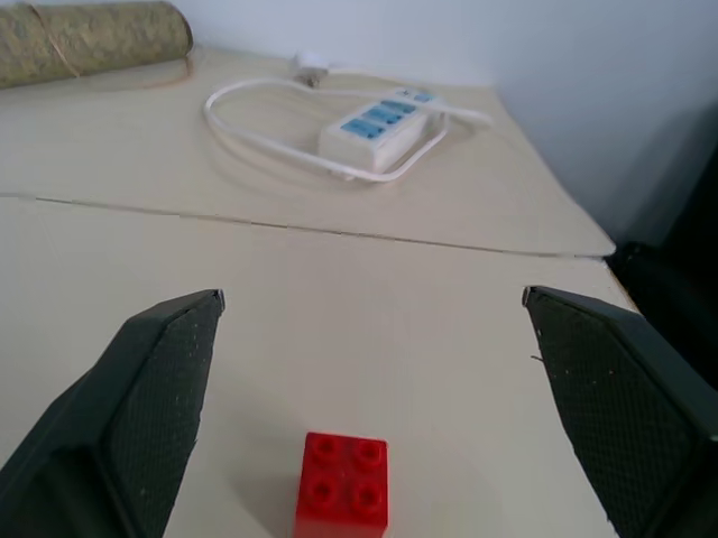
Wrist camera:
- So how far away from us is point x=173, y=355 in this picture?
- about 0.075 m
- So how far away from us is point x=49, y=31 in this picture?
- about 0.483 m
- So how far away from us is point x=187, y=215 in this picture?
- about 0.341 m
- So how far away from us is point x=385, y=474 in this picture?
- about 0.157 m
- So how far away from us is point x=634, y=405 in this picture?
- about 0.066 m
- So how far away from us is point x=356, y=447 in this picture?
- about 0.159 m
